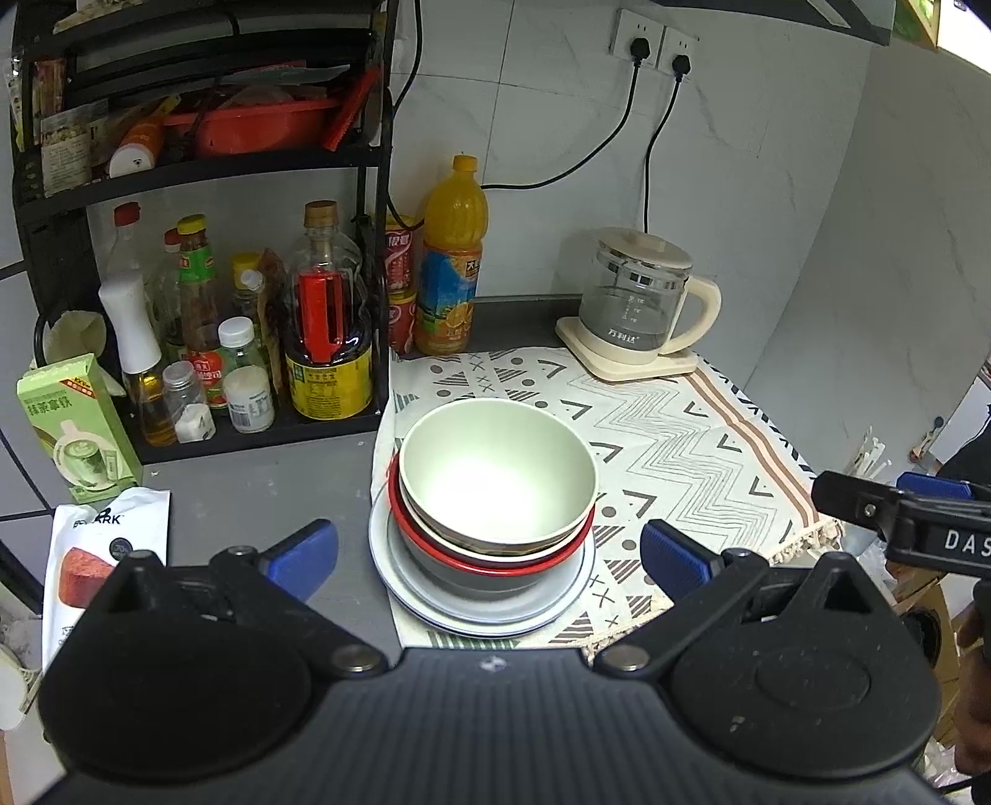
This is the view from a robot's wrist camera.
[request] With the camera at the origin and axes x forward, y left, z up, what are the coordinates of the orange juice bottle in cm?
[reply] (52.1, 4.2, 23.0)
